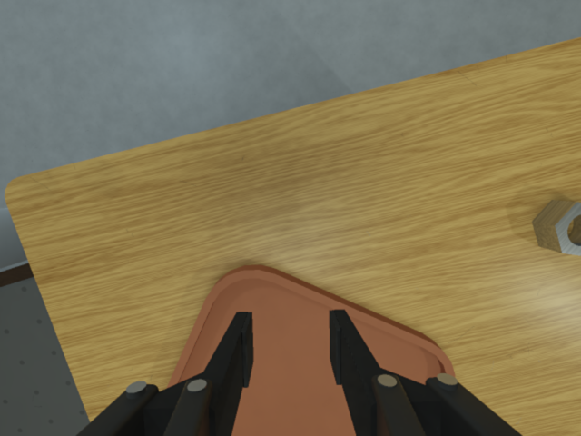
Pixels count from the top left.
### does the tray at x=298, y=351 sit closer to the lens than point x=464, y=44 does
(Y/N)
Y

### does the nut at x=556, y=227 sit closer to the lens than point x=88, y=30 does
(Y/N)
Y

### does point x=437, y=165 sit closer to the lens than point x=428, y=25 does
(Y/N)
Y

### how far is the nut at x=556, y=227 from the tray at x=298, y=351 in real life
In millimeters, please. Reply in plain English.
Roughly 219 mm in a straight line.

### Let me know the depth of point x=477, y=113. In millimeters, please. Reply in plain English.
The depth is 215 mm.

